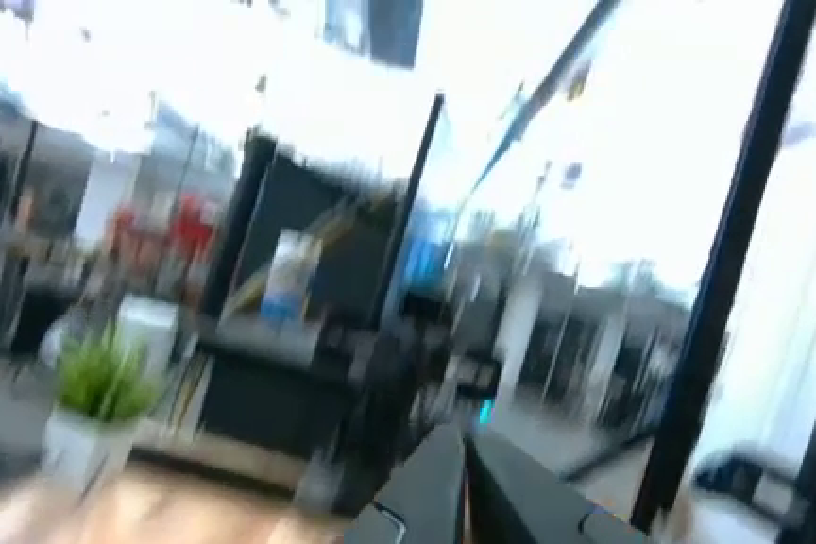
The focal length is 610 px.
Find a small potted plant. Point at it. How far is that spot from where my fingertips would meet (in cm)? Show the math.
Where the fingertips would meet: pixel (466, 452), depth ≈ 11.0 cm
Small potted plant: pixel (108, 393), depth ≈ 68.2 cm
Ahead = object depth - fingertip depth = 68.2 - 11.0 = 57.2 cm
Right of the fingertips ≈ -34.7 cm
Down from the fingertips ≈ 3.5 cm
Total distance = √(ahead² + right² + down²) = √(57.2² + (-34.7)² + 3.5²) = 67.0 cm
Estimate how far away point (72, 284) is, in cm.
340.7
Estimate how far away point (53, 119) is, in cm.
323.7
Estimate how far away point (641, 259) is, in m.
3.465
